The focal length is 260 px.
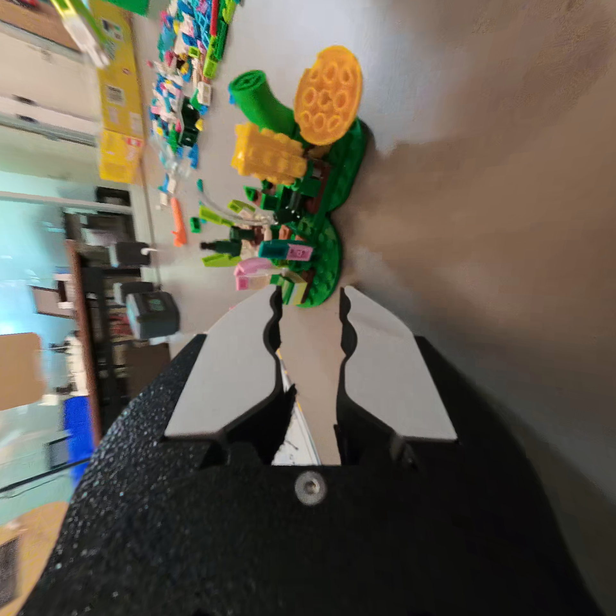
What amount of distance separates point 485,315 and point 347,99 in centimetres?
9.8

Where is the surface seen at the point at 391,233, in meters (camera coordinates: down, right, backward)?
(-0.036, 0.040, -0.123)

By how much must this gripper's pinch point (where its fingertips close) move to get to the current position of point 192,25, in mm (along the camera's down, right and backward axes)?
(-269, -114, -111)

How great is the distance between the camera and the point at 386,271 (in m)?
0.127

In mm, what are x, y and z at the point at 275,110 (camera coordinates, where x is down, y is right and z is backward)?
(-83, -14, -109)

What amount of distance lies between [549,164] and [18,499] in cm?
417.1

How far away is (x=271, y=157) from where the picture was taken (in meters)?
0.103

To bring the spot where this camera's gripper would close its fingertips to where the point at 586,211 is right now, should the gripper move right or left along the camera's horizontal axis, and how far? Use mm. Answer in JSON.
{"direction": "right", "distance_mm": 81}

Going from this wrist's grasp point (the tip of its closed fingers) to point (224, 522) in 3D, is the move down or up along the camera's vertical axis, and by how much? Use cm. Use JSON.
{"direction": "down", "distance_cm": 4.7}

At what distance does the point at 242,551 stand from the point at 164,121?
0.484 m

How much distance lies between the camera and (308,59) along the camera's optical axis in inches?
5.95

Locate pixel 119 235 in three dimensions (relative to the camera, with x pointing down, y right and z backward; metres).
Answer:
(-1.112, -2.883, -3.953)

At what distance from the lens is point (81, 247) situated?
133.82 inches

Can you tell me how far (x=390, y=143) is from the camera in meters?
0.118

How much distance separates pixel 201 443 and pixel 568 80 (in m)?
0.141

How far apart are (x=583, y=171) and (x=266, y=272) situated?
0.125 m

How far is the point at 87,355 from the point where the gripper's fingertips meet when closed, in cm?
168.5

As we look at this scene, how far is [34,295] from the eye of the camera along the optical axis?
207.3 cm

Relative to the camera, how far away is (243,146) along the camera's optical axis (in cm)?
9.7

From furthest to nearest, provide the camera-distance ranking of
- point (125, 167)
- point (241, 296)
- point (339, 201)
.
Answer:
1. point (125, 167)
2. point (241, 296)
3. point (339, 201)

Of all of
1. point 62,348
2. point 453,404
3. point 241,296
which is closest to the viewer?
point 453,404

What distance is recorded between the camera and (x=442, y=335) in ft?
0.361

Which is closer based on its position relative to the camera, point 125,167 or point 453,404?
point 453,404

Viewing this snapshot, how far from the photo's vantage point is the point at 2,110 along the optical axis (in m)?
2.959

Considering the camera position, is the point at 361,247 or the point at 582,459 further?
the point at 361,247

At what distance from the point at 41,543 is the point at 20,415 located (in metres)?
3.586

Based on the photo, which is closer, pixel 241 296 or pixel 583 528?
pixel 583 528
